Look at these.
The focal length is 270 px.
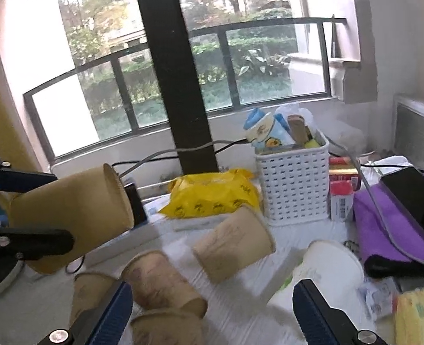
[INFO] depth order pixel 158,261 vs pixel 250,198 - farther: pixel 250,198
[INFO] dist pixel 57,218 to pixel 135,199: 243 mm
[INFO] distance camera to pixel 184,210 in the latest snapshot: 387 mm
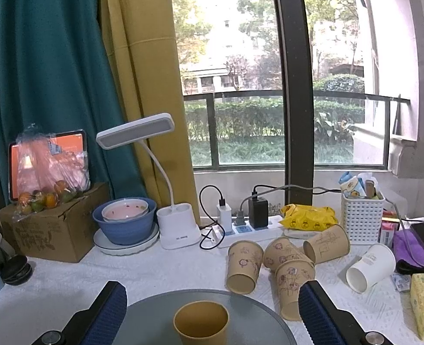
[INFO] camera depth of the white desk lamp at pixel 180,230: 613 mm
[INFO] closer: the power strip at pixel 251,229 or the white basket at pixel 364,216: the white basket
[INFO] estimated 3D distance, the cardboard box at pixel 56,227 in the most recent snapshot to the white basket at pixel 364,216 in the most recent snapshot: 693 mm
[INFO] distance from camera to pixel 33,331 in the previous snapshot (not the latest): 264 mm
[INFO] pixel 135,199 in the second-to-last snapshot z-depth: 397 mm
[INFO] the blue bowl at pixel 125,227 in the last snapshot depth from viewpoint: 565 mm
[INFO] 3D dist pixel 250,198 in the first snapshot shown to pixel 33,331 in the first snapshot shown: 386 mm
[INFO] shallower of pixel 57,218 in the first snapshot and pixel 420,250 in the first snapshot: pixel 57,218 in the first snapshot
